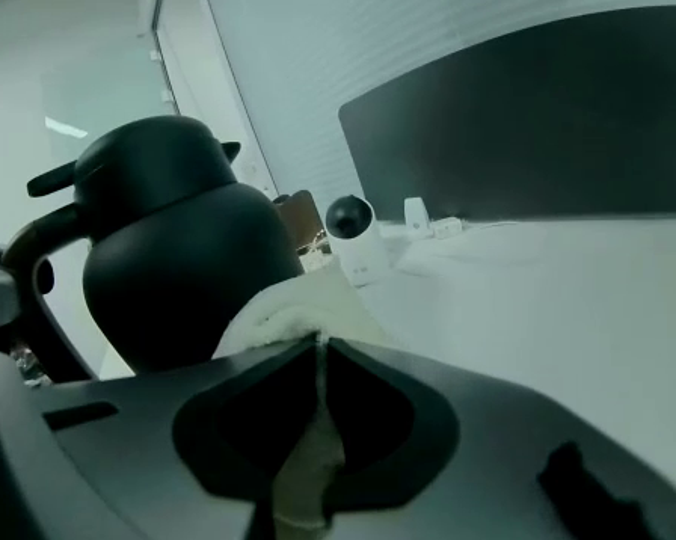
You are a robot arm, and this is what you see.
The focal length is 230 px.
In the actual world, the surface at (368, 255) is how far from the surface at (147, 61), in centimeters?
197.2
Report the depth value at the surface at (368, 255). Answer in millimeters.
296
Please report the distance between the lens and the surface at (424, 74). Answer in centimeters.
23.8
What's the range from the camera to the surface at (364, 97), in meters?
0.311
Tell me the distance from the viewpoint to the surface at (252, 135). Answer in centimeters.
61.4
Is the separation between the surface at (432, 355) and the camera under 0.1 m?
No.
